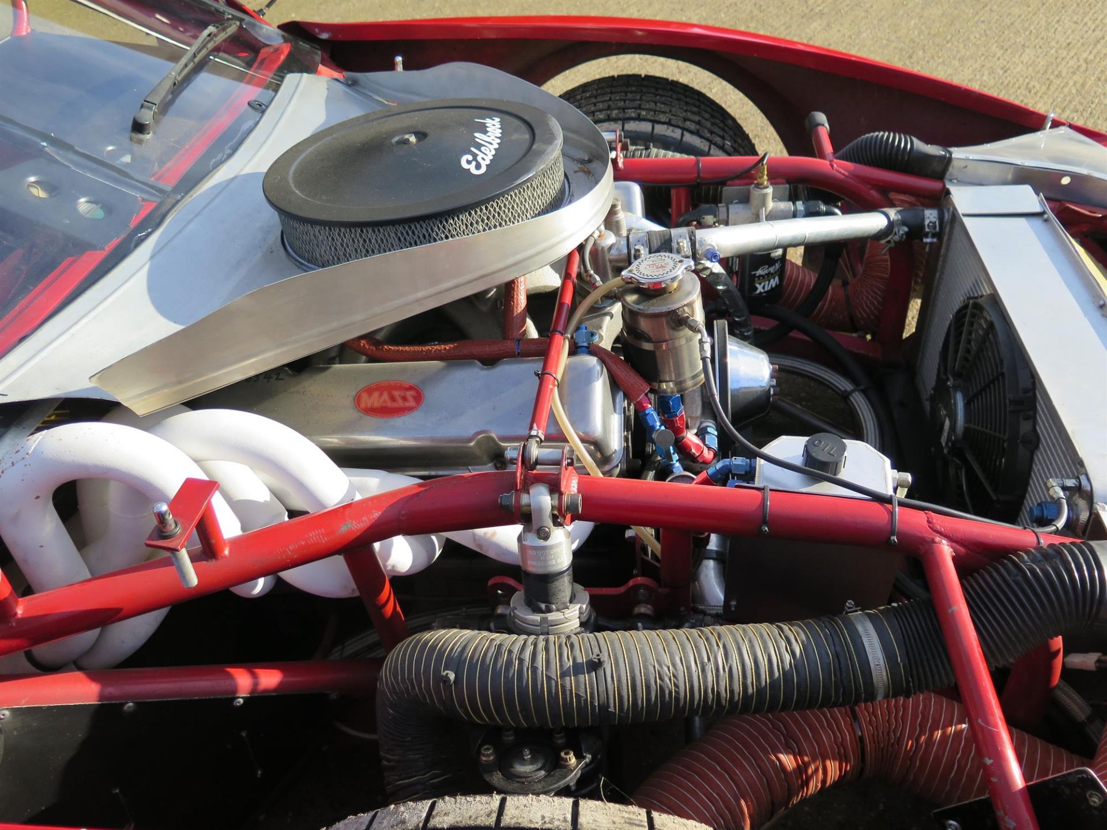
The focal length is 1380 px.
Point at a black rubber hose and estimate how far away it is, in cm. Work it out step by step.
Pixel: (838, 355)
Edges: (765, 306), (893, 429)
Span in the image = sqrt((893 - 765)^2 + (429 - 306)^2) = 178 px
Actual span: about 26.1 cm
Distance = focal length * actual span / span in the image = 1380 * 26.1 / 178 = 202.3 cm
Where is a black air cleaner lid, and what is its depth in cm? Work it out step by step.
Pixel: (414, 162)
Edges: (263, 188), (560, 135)
Span in the image = sqrt((560 - 263)^2 + (188 - 135)^2) = 302 px
Actual span: about 35.0 cm
Distance = focal length * actual span / span in the image = 1380 * 35.0 / 302 = 159.9 cm
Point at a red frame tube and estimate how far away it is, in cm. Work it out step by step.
Pixel: (790, 172)
Edges: (616, 172), (943, 187)
Span in the image = sqrt((943 - 616)^2 + (187 - 172)^2) = 327 px
Actual span: about 47.9 cm
Distance = focal length * actual span / span in the image = 1380 * 47.9 / 327 = 202.1 cm
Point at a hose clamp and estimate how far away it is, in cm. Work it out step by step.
Pixel: (873, 655)
Edges: (860, 613), (885, 696)
Span in the image = sqrt((885 - 860)^2 + (696 - 613)^2) = 87 px
Actual span: about 8.4 cm
Distance = focal length * actual span / span in the image = 1380 * 8.4 / 87 = 133.2 cm
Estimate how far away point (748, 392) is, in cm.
174.0
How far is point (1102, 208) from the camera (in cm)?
192.0
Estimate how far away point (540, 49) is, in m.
2.29
